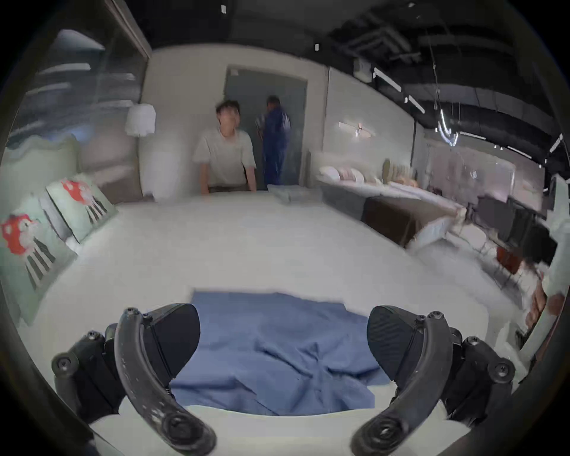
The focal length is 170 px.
Question: Distance from the T-shirt located at (271,345) to the point at (248,309)? Answer in a sentence.
Answer: They're about 0.10 m apart.

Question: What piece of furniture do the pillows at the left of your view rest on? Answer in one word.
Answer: Bed

Question: How far is the point at (253,131) from where the picture was taken? Tell me briefly.
Answer: Close to 2.41 m.

Question: what is distance of the T-shirt located at (271,345) to the camera
Answer in a sentence.
Answer: The T-shirt located at (271,345) sits about 0.25 m away.

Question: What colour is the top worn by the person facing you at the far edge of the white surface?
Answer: The person's top is a pale, whitish colour.

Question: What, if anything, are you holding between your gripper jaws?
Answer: I don't appear to be holding anything, as the space between the jaws shows only the cloth lying on the surface beyond.

